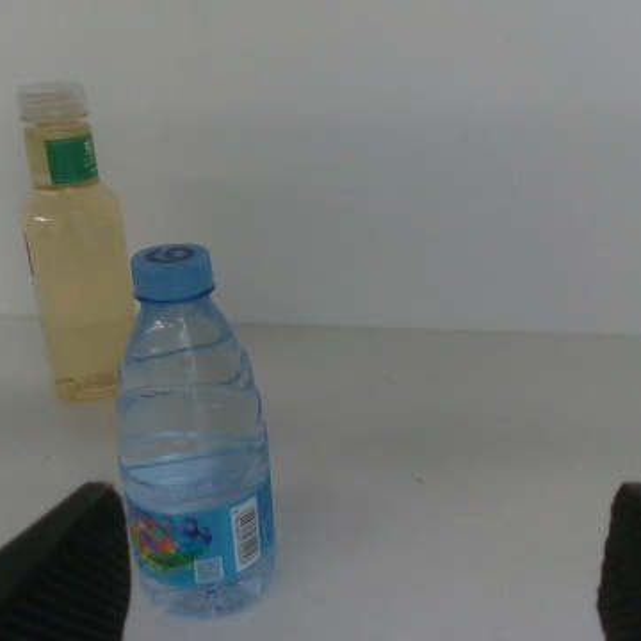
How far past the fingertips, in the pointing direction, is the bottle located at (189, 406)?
The approach depth from the fingertips to the bottle located at (189, 406) is about 18.8 cm.
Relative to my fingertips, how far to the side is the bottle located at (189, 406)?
Seen from the wrist camera, the bottle located at (189, 406) is offset from the fingertips by 6.2 cm to the left.
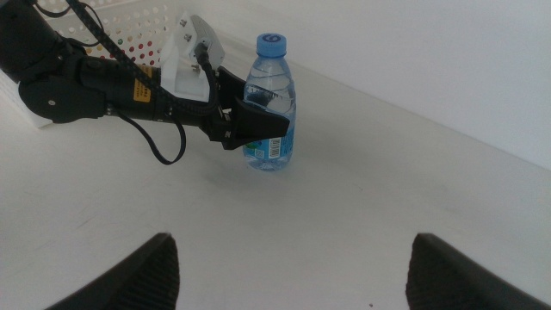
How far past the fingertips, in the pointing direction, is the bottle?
The approach depth from the fingertips to the bottle is about 31.2 cm.
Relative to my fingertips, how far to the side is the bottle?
Seen from the wrist camera, the bottle is offset from the fingertips by 1.5 cm to the left.
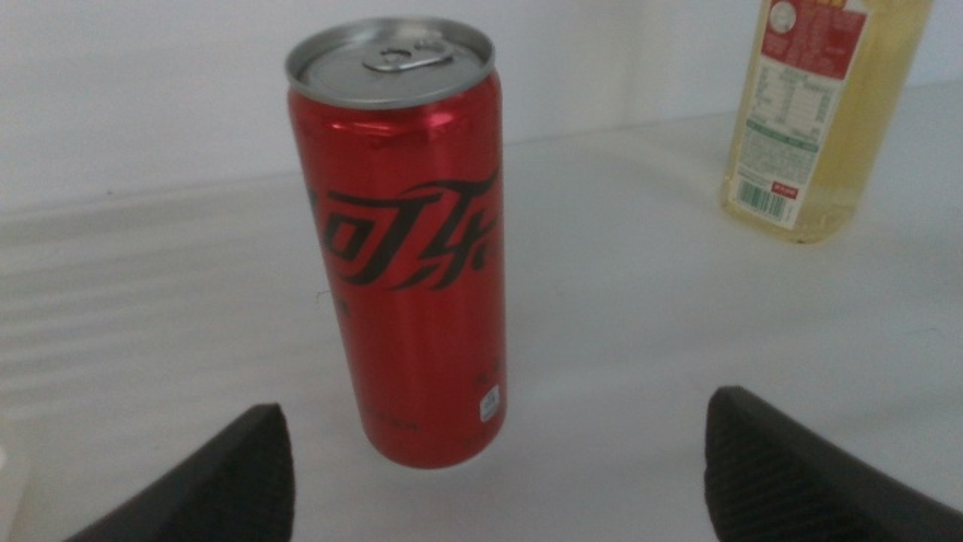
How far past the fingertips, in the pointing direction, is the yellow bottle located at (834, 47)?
The approach depth from the fingertips to the yellow bottle is about 19.6 cm.
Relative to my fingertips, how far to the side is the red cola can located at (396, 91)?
Seen from the wrist camera, the red cola can is offset from the fingertips by 2.4 cm to the left.
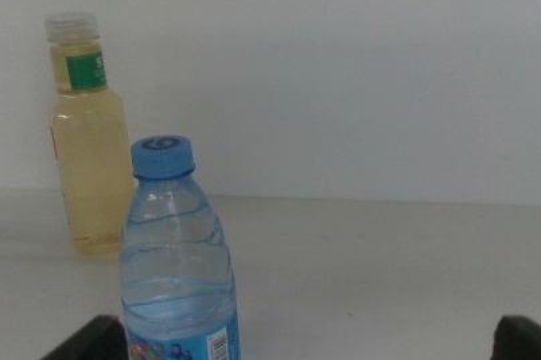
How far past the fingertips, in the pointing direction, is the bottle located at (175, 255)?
The approach depth from the fingertips to the bottle located at (175, 255) is about 18.7 cm.
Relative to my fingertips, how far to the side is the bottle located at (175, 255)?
Seen from the wrist camera, the bottle located at (175, 255) is offset from the fingertips by 6.1 cm to the left.
